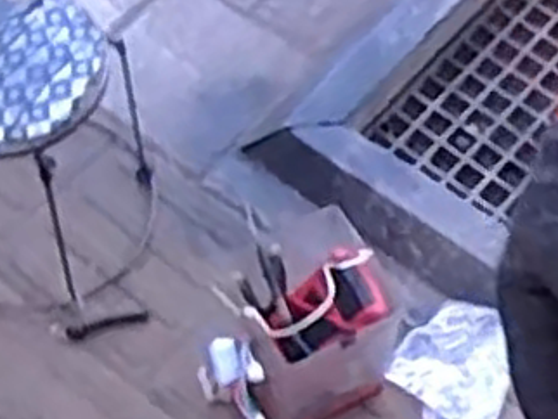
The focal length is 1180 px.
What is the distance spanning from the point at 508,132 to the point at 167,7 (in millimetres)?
476

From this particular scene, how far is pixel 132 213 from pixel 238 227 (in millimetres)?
128

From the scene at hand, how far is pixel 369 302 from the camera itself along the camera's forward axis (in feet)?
3.796

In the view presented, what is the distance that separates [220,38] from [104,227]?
1.045ft

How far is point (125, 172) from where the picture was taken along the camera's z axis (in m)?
1.426

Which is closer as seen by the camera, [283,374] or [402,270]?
[283,374]

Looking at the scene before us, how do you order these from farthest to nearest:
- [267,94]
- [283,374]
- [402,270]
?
[267,94] > [402,270] > [283,374]

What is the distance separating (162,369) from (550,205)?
95.4cm

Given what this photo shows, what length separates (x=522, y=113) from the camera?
1561 mm

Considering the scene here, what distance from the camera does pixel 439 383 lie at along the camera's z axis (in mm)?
1310

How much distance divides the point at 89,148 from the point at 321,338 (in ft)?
1.446

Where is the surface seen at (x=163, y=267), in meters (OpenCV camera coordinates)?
(-0.135, 0.068, 1.377)

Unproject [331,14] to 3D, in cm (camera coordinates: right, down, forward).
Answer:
(7.0, -25.8, 156.8)

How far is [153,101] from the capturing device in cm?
148.2

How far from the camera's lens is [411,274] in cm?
135.4

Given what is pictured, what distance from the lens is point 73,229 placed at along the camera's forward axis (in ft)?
4.518

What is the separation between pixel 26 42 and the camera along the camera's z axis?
1.189 metres

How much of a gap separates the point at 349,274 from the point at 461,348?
0.759 feet

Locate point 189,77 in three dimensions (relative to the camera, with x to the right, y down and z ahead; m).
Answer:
(-0.115, -0.170, 1.516)

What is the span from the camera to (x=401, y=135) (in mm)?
1529

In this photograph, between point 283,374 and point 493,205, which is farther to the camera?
point 493,205

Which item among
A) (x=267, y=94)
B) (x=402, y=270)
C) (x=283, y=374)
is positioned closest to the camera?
(x=283, y=374)
